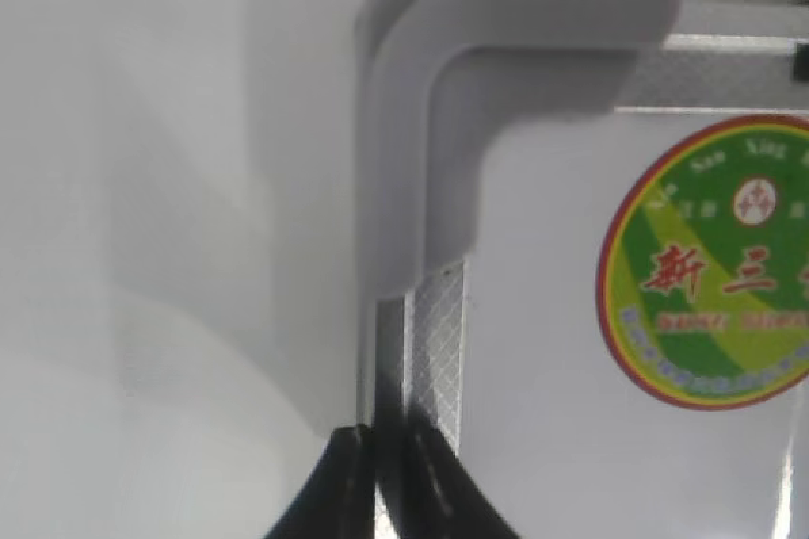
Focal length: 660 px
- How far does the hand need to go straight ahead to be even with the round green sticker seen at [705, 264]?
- 1.7 cm.
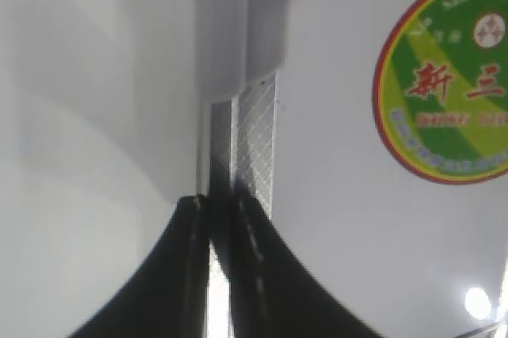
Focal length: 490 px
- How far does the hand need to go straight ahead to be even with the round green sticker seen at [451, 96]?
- 1.7 cm.
